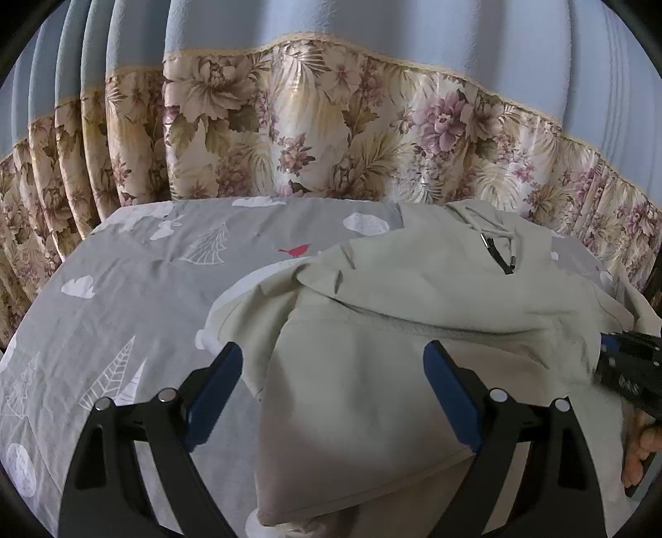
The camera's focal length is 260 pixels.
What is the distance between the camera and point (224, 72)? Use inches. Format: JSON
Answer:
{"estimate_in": 11.7}
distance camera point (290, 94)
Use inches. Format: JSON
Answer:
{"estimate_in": 11.1}
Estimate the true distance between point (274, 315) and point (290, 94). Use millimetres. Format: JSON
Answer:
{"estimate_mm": 297}
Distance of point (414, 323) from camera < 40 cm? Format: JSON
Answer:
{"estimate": true}
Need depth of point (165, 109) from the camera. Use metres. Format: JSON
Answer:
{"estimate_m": 0.262}
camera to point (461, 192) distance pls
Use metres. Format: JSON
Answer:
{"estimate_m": 0.514}
